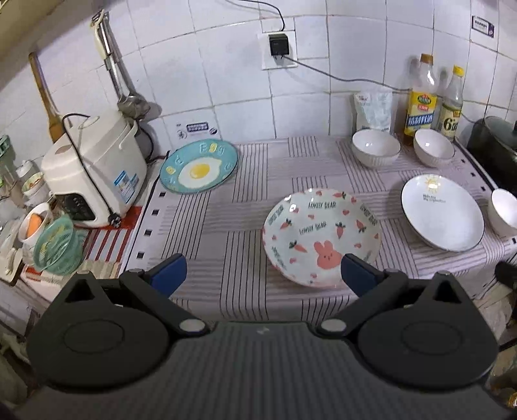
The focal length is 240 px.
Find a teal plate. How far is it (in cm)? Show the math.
Location: (202, 163)
Opposite edges: (160, 179), (237, 153)
Apparent size = sqrt((237 - 160)^2 + (179 - 153)^2) = 81 px
True size ≈ 20.2 cm
Depth = focal length * true size / apparent size = 240 * 20.2 / 81 = 59.9 cm
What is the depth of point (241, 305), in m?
0.35
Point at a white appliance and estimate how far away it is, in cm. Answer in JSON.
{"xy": [105, 140], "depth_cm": 41.4}
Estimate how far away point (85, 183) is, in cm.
38.4
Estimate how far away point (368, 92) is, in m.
0.52
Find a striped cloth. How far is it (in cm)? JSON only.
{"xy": [232, 280], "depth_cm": 38.1}
